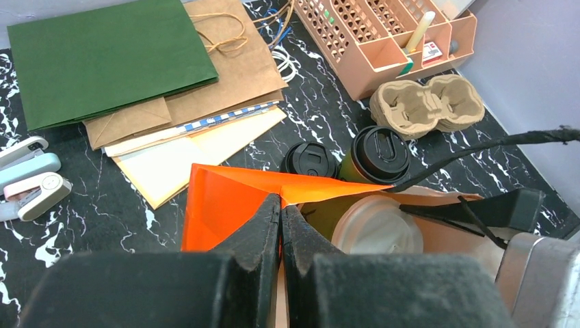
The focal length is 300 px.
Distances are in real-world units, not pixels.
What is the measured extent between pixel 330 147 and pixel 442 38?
36.2 cm

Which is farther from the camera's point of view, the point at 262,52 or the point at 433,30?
the point at 433,30

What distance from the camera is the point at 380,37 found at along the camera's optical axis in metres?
0.576

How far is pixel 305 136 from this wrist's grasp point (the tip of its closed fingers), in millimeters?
388

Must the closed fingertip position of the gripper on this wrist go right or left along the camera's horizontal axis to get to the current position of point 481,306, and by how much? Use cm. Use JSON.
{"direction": "right", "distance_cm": 2.3}

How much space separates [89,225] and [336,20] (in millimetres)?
524

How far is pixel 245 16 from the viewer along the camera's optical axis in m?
0.547

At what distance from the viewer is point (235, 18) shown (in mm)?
543

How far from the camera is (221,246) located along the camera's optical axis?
8.5 cm

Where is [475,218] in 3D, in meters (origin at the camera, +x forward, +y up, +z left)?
(0.180, -0.032, -0.117)

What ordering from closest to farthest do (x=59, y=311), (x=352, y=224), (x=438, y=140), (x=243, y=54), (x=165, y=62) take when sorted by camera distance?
(x=59, y=311) → (x=352, y=224) → (x=165, y=62) → (x=243, y=54) → (x=438, y=140)

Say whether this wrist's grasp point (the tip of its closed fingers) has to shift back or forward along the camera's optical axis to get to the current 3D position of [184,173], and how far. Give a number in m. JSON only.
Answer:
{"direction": "forward", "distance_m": 0.298}

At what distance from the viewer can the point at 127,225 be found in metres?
0.408

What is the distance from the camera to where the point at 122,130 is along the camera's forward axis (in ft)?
1.374

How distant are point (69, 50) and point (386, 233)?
0.519 meters

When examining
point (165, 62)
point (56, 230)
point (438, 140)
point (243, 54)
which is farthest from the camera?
point (438, 140)

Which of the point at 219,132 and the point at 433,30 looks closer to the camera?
the point at 219,132

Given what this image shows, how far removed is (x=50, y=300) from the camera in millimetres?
30

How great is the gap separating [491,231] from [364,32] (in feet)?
1.762

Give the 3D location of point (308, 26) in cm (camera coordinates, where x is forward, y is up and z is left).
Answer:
(63.0, 30.1, -5.2)

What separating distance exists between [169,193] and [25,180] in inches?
7.01

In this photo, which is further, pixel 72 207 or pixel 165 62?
pixel 165 62

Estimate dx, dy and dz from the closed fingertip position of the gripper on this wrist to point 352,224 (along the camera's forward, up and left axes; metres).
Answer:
(0.090, -0.029, -0.057)

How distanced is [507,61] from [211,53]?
0.622 meters

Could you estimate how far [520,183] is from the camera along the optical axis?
598 millimetres

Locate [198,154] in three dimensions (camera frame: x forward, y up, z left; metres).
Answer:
(0.463, 0.019, 0.136)

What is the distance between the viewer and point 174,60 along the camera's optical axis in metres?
0.466
